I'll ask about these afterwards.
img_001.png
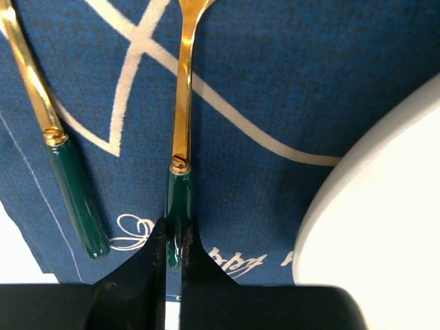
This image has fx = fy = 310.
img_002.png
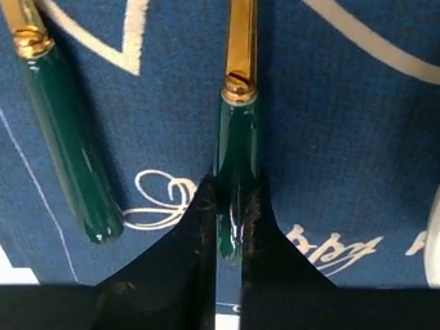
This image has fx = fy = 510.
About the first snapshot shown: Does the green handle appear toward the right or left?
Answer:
left
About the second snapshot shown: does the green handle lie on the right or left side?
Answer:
left
